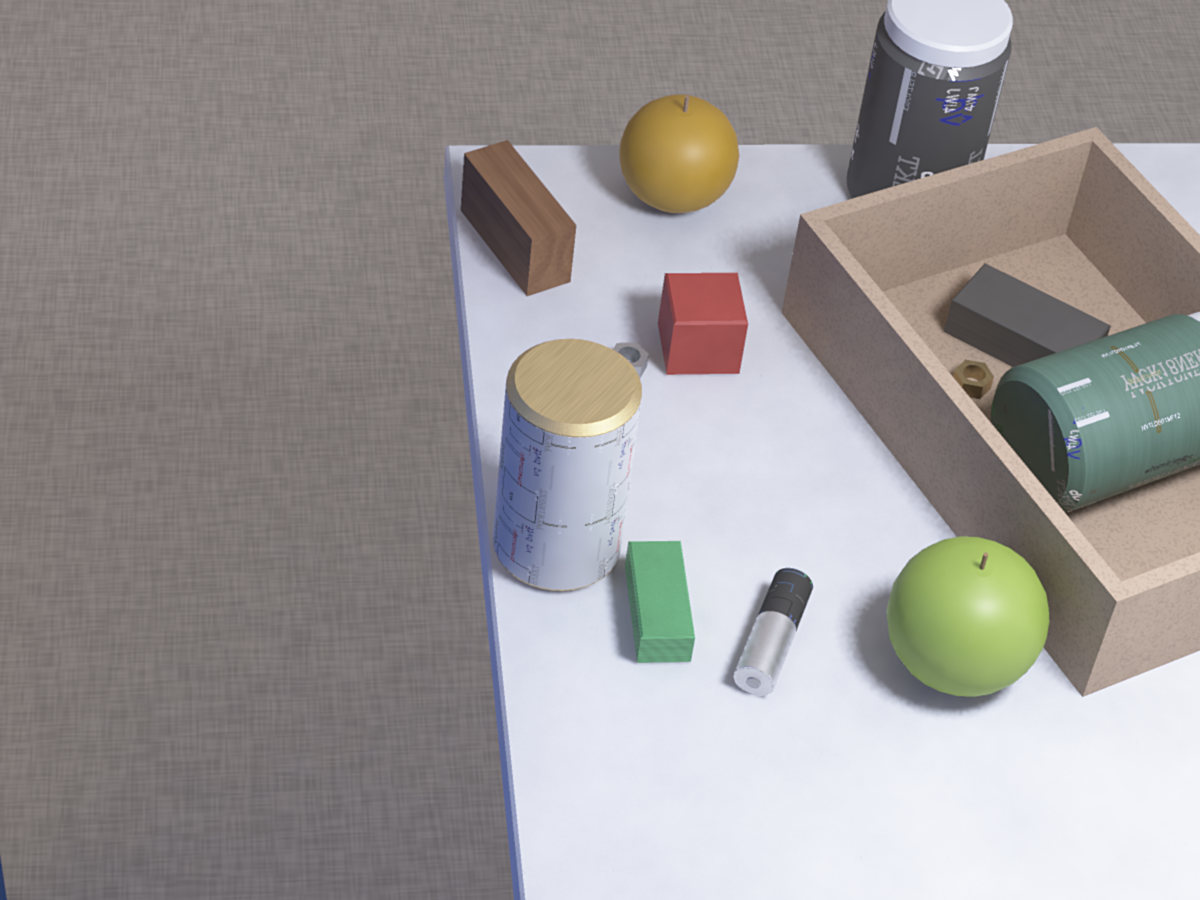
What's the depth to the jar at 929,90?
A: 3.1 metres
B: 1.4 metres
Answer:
B
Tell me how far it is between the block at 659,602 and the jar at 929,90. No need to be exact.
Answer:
0.4 metres
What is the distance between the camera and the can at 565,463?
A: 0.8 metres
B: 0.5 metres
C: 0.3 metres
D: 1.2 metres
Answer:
D
